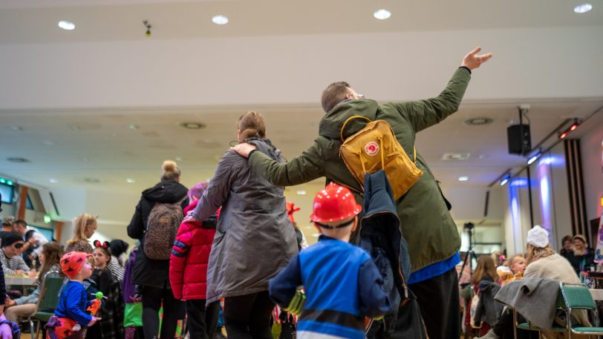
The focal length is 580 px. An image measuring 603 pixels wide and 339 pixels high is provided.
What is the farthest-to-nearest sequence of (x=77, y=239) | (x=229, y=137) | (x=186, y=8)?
(x=229, y=137), (x=186, y=8), (x=77, y=239)

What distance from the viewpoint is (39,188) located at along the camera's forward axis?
15.7 m

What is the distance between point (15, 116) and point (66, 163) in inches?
170

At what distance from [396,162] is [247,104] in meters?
5.89

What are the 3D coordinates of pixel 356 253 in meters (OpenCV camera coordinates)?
(0.17, 0.27, 1.83)

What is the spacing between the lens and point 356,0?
23.0 feet

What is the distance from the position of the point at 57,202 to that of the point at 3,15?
386 inches

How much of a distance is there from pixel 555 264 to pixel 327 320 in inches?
144

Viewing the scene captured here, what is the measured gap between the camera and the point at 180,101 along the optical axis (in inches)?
307

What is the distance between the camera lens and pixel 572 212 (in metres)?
9.79

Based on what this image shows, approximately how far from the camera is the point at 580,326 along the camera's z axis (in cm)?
438

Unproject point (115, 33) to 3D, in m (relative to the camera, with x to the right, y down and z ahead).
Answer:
(-2.52, -1.84, 7.79)

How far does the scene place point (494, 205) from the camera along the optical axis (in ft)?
49.2

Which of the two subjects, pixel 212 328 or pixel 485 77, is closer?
pixel 212 328

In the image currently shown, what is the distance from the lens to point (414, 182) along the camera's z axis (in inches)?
81.4

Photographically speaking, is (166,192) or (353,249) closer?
(353,249)

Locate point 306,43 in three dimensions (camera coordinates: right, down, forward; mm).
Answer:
(66, -1715, 7816)

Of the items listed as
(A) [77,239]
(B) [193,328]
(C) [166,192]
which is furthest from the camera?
(A) [77,239]

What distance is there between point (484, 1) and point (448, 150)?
4243 mm

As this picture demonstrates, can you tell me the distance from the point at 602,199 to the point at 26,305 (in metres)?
8.00

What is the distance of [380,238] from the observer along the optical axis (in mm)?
1968

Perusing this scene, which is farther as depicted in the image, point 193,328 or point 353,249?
point 193,328

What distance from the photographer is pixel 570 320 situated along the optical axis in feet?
13.8
